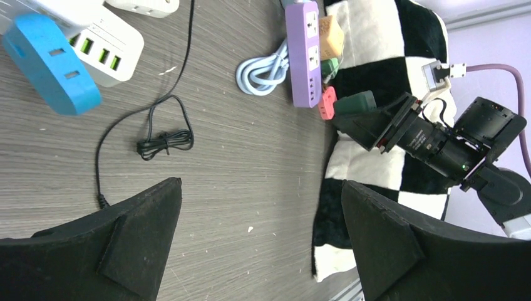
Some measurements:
Question: Quick sanity check: is the white power strip at pixel 108,45 closer than 0.076m to the end effector tips?
Answer: Nope.

Question: Quick sanity check: is the blue plug at pixel 37,47 closer than 0.1m to the end effector tips?
Answer: Nope.

